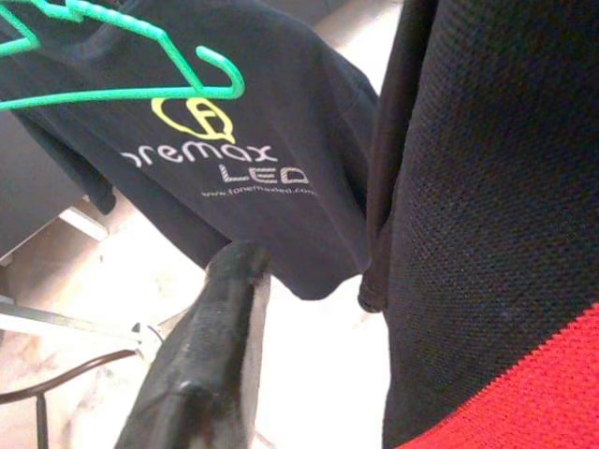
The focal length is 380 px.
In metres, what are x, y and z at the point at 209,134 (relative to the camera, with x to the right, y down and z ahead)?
(-0.096, -0.093, 0.384)

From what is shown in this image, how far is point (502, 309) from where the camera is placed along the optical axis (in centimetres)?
6.8

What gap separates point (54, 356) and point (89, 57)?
1171mm

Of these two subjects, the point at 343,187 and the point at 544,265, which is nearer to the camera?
the point at 544,265

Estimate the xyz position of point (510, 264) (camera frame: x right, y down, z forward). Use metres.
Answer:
(0.036, 0.007, 0.065)

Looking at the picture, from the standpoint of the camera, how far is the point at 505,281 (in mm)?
66

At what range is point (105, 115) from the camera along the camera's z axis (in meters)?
0.393

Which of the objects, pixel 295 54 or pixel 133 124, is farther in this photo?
pixel 133 124

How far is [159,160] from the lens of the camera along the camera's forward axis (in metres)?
0.454

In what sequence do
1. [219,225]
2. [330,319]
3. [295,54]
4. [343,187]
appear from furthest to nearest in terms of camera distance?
[330,319]
[219,225]
[343,187]
[295,54]

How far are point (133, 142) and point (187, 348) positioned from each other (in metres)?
0.424

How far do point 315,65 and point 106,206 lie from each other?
0.443 metres

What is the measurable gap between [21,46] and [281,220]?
1.150 ft

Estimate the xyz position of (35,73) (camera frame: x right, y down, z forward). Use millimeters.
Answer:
(-229, -130, 318)

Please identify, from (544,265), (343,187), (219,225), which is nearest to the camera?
(544,265)

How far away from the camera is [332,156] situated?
350mm

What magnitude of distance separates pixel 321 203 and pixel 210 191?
0.537 ft

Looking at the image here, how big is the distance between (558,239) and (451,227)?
0.017 m

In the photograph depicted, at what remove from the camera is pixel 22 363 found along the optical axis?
117.0cm

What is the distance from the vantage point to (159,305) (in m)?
1.091

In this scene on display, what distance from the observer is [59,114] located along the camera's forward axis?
0.409 m

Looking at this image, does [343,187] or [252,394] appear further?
[343,187]

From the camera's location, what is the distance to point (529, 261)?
64 mm
